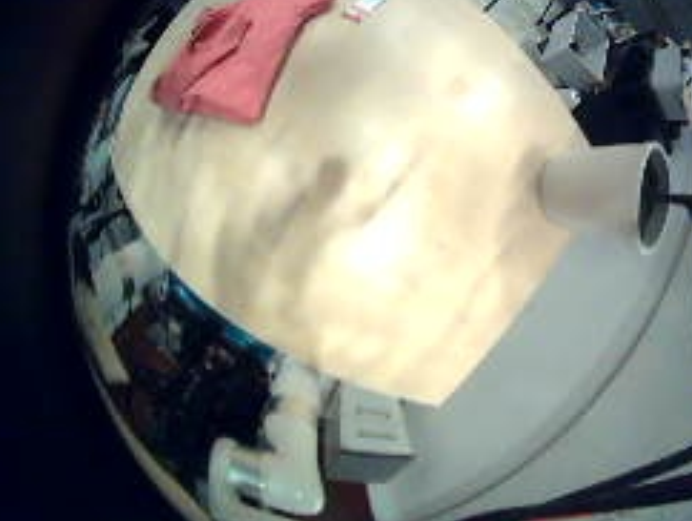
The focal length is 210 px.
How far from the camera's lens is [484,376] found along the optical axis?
793 millimetres

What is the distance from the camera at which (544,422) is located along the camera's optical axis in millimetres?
435

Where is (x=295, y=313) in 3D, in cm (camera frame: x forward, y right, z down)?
(41.3, -9.4, 9.3)

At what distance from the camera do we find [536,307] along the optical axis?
2.174 feet

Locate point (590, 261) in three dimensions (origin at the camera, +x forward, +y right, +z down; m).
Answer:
(0.460, 0.918, 0.038)

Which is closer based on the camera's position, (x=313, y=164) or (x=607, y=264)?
(x=313, y=164)

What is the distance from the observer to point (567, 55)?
332mm

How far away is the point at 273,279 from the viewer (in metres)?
0.396

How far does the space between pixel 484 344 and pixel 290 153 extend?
0.538m

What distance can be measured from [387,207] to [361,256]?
0.294 ft

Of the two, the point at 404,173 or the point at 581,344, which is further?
the point at 581,344

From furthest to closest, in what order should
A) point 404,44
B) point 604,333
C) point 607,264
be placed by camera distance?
point 607,264 > point 604,333 > point 404,44

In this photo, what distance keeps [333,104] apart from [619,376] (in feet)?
3.340

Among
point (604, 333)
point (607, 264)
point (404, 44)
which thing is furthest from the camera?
point (607, 264)

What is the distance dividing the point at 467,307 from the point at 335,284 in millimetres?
255

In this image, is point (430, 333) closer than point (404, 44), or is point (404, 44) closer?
point (404, 44)

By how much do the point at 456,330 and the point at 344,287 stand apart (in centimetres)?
24.1

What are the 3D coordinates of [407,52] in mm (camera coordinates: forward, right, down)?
(247, 56, -328)

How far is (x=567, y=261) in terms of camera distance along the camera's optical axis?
57.1 centimetres

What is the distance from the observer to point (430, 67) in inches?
9.77

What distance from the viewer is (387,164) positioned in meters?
0.311

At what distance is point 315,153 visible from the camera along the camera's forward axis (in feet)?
1.052

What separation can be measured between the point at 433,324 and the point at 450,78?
454 mm
